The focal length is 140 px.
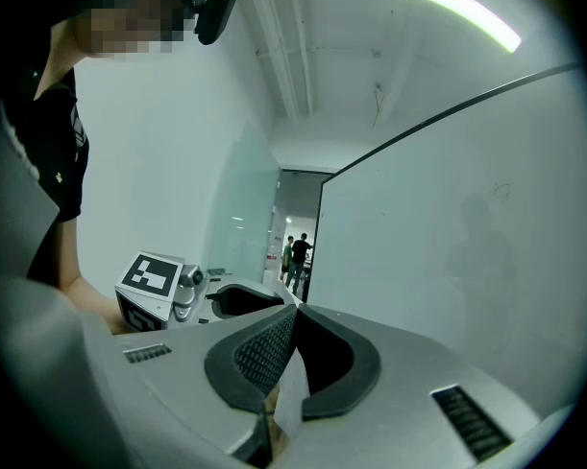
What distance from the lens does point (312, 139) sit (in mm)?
1957

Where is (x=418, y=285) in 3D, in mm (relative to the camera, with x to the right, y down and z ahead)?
(297, 126, 272)

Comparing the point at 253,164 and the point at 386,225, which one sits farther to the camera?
the point at 253,164

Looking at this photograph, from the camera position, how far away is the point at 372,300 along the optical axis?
384 mm

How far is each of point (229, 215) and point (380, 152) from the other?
1173mm

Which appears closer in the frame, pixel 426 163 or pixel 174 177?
pixel 426 163

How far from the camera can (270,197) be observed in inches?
70.25

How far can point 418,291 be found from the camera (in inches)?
10.55

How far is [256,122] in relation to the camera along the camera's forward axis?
62.56 inches

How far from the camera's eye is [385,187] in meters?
0.41

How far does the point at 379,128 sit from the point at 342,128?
64.1 centimetres

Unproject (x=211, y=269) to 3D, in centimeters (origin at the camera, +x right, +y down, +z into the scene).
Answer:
(-62.5, 26.7, 102.3)

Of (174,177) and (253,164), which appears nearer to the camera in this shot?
(174,177)

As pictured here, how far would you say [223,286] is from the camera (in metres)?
0.18

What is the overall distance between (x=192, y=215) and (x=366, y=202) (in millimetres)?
1100

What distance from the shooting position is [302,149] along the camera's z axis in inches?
76.46

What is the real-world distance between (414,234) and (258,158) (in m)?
1.62
